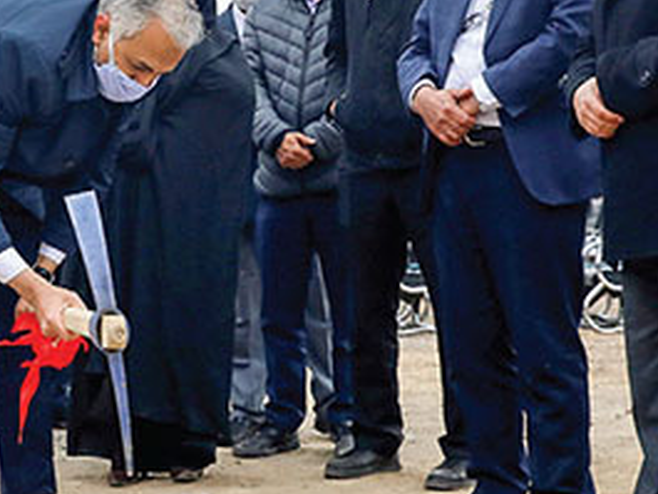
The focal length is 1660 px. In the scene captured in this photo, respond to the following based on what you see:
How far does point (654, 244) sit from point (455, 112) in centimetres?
89

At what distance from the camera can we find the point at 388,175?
620 cm

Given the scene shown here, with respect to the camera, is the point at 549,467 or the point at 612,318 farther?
the point at 612,318

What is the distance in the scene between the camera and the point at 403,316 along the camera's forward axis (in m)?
15.5

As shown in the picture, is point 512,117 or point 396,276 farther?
point 396,276

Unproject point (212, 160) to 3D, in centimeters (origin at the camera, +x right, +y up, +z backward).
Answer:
(-46, 34, -655)

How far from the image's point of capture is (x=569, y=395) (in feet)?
17.1

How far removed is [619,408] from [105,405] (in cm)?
364

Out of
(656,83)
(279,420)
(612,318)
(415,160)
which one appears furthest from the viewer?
(612,318)

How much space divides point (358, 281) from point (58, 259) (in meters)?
1.61

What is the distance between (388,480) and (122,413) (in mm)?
1507

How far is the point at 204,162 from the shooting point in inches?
257

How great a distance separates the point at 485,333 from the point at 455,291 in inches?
6.6

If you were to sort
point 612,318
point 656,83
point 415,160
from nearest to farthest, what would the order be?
point 656,83, point 415,160, point 612,318

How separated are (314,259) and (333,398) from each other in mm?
679

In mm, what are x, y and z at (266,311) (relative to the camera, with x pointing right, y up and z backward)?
(-270, -280, -7189)

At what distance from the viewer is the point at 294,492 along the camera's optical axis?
6.20m

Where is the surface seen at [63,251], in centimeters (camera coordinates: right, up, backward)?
(-82, -2, -510)

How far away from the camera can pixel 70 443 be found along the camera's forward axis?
655 cm

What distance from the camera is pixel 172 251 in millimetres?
6456

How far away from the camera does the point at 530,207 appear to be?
17.2ft

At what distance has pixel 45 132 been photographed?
471cm

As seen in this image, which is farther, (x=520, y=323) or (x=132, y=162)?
(x=132, y=162)
